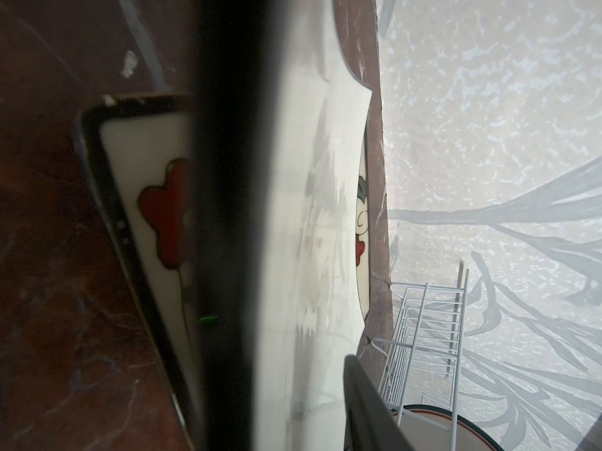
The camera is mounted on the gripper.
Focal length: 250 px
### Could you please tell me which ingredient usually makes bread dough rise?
Yeast

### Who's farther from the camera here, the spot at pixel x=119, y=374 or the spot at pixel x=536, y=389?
For the spot at pixel x=119, y=374 versus the spot at pixel x=536, y=389, the deeper object is the spot at pixel x=536, y=389.

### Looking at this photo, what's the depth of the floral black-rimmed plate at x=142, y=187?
The distance between the lens and the floral black-rimmed plate at x=142, y=187 is 3.4 inches.

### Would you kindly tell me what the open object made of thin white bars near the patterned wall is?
It is a wire rack.

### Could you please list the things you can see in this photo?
I can see a black-rimmed plate with red flowers, a shiny pale object, a blurry black bar, a white wire rack, a rounded dish with a dark rim, a brown marbled surface and a patterned wall.

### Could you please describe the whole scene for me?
The view is tilted sideways and shows a dark brown, marbled surface beside a pale wall with a grey leafy pattern. A large, shiny, pale object and a blurry black bar fill the middle, partly hiding a decorated item with a dark border. Some white wirework stands near the wall.

